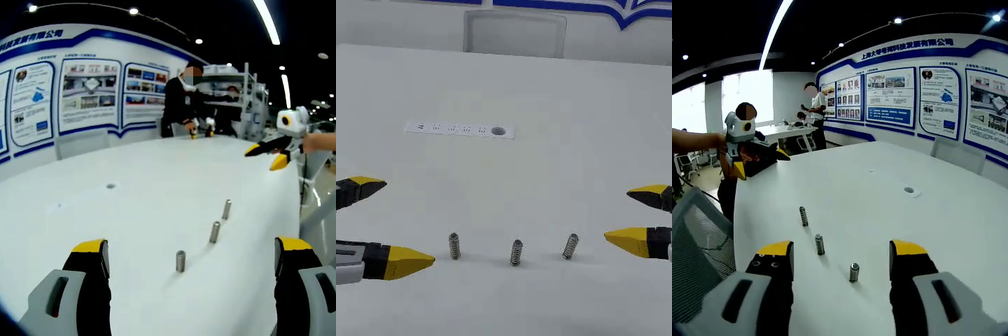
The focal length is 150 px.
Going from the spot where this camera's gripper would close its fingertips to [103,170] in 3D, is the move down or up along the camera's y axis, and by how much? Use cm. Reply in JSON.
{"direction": "up", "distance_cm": 5.1}

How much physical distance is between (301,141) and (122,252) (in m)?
0.489

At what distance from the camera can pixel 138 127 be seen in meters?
2.492

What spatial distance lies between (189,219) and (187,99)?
1418mm

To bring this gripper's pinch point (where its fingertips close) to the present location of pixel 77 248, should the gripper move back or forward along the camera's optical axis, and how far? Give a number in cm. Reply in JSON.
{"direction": "back", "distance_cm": 3.4}

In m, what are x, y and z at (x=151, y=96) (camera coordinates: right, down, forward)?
(-0.339, -1.267, 2.442)

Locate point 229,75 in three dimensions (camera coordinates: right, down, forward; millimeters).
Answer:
(951, -1555, 1954)

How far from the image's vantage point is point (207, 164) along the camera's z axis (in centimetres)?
75.6

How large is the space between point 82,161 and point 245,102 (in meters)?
2.108

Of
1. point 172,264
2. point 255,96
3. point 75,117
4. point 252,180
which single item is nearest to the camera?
point 172,264

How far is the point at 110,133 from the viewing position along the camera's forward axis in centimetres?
217.9

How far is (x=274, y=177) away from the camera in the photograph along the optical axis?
1.978ft

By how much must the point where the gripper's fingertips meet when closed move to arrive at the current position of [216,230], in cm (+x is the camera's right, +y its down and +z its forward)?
(7.5, 6.7, 16.0)

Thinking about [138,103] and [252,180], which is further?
[138,103]

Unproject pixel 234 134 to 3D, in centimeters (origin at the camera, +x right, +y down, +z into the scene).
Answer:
(103.5, -54.4, 211.8)

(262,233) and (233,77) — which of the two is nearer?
(262,233)

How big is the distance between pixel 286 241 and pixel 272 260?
23.6 centimetres

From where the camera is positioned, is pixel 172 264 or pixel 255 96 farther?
pixel 255 96

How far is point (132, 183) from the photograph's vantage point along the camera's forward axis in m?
0.545

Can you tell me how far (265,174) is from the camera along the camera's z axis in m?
0.642

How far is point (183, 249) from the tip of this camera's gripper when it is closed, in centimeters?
19.5

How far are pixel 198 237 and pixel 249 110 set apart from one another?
257.9 centimetres

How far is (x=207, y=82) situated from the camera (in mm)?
2785

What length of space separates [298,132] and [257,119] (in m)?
3.227

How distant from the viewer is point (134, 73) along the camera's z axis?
6.736 ft

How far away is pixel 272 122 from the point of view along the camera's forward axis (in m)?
3.817

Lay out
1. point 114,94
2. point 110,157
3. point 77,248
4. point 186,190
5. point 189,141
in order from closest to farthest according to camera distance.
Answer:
point 77,248, point 186,190, point 110,157, point 189,141, point 114,94
